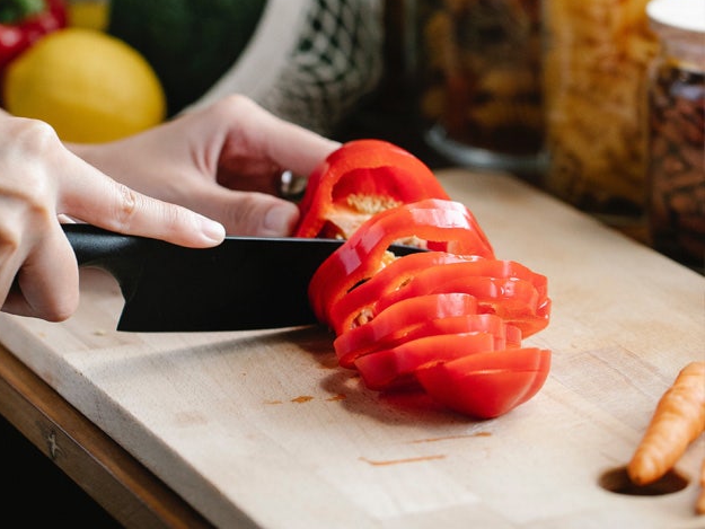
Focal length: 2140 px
Please check if the knife near (208, 281)'s width goes beyond 2 cm.

yep

What's the sliced red bell pepper near (422, 292)'s width? I need it in cm.

8.3 cm

I'd like the distance from the camera to the knife near (208, 281). I need it in cm.

95.0 cm

